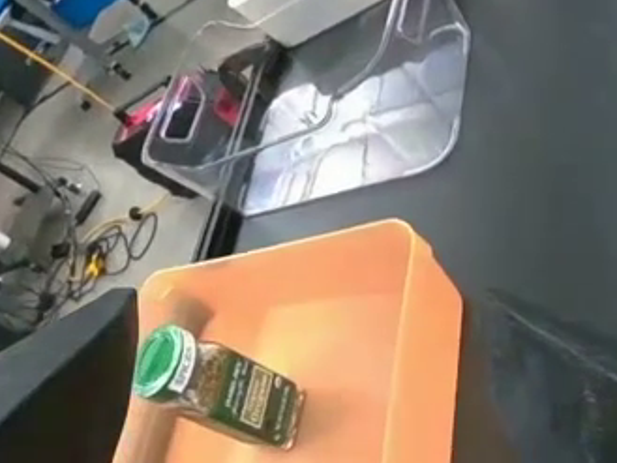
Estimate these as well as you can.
In camera coordinates, the green-capped jar at (209, 388) has a depth of 35.3cm.
The range from the camera to the spot at pixel (546, 72) is 41.7cm.
For the spot at pixel (426, 373) versus the spot at pixel (614, 109), the deeper object is the spot at pixel (614, 109).
Of the spot at pixel (370, 276) and the spot at pixel (195, 109), nearest the camera position is the spot at pixel (370, 276).
The image puts the spot at pixel (175, 276) at a depth of 47.7cm.
The camera is separated from the spot at pixel (104, 192) by 320.6cm.
